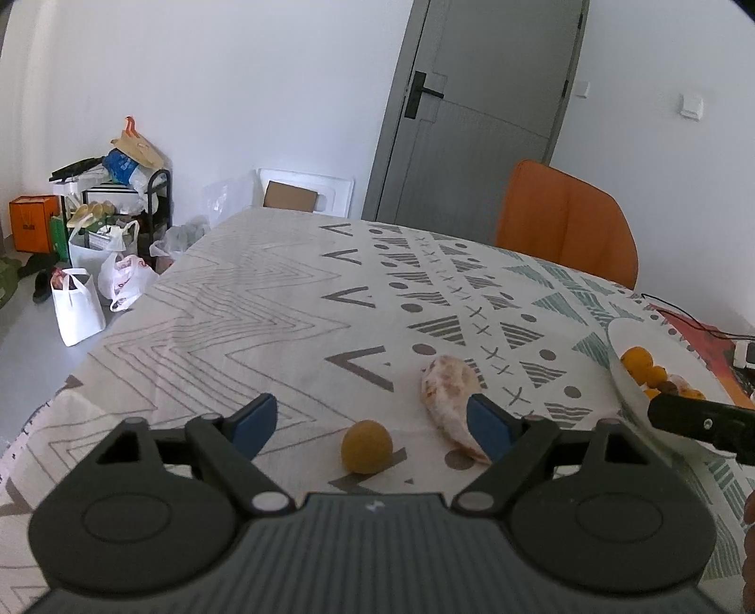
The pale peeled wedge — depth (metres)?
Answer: 0.198 m.
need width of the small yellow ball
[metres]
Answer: 0.026 m.
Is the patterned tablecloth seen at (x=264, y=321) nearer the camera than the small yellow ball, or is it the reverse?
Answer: The small yellow ball.
